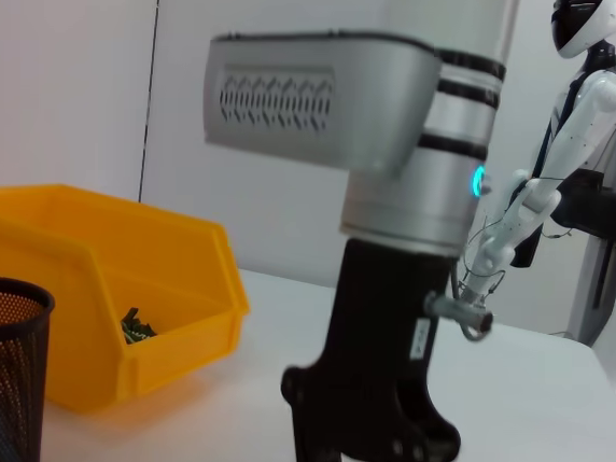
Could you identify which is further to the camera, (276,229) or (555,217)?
(555,217)

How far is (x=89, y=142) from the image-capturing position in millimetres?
757

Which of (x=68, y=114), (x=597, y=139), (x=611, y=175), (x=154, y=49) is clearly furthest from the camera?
(x=611, y=175)

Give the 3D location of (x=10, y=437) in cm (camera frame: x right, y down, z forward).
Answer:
(-14.3, 10.0, 31.5)

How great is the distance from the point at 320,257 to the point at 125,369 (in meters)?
0.48

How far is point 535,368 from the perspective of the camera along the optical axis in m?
0.64

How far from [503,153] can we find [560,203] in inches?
10.08

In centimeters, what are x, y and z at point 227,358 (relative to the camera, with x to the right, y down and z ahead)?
(-6.8, 10.8, 55.3)

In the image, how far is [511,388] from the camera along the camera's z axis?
1.925ft

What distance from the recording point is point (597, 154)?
204.7 cm

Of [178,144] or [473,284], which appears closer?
[178,144]

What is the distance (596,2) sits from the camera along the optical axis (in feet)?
6.29

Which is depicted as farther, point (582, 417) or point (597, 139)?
point (597, 139)

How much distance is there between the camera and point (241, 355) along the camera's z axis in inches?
22.19

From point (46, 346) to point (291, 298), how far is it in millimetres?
435

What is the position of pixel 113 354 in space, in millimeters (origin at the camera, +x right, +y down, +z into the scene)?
(-120, 77, 404)

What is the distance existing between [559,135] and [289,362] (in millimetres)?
1514

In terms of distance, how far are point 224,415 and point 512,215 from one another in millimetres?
1511

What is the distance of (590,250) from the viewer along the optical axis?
2188 mm

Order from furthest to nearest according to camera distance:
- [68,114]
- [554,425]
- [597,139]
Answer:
[597,139] > [68,114] > [554,425]

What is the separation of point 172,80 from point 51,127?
0.728 feet

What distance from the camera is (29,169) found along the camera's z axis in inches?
26.04

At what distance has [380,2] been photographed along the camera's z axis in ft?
2.63
